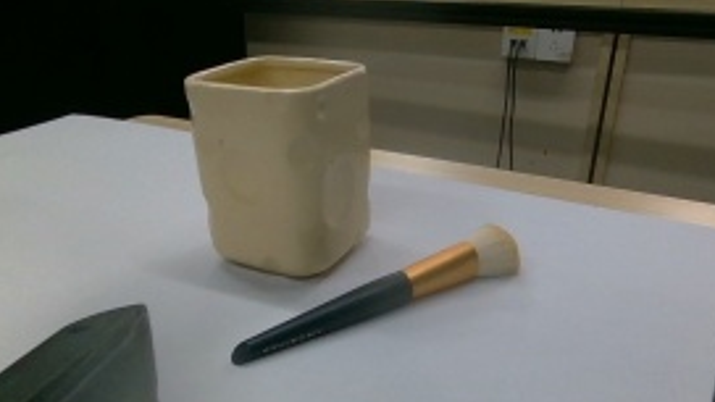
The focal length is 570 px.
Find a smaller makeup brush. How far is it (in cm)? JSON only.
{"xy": [482, 256], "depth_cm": 32.4}
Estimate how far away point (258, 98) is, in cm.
27.7
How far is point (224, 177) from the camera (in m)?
0.310
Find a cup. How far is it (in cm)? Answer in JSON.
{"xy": [277, 106], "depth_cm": 27.5}
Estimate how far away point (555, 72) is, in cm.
141.1
